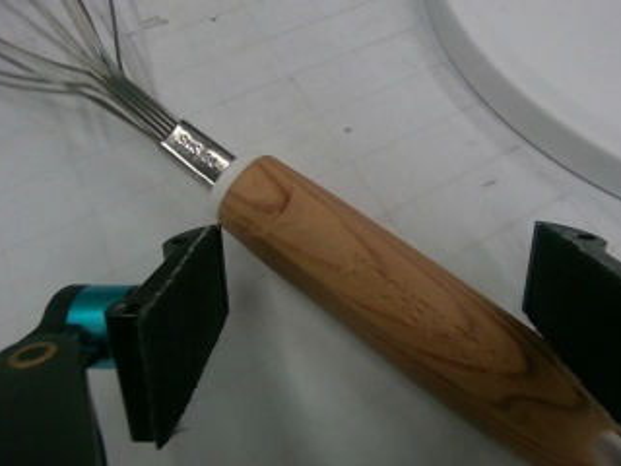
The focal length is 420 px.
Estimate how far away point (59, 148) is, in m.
0.124
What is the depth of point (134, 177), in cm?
12.0
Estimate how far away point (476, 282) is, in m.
0.108
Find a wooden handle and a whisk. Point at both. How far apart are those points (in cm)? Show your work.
Wooden handle: at (470, 354), depth ≈ 8.2 cm
Whisk: at (439, 329), depth ≈ 8.3 cm
Difference in the image plane ≈ 0.7 cm
Depth difference = 8.3 − 8.2 = 0.1 cm
Straight-line distance = √(difference in the image plane² + depth difference²) = √(0.7² + 0.1²) = 0.7 cm
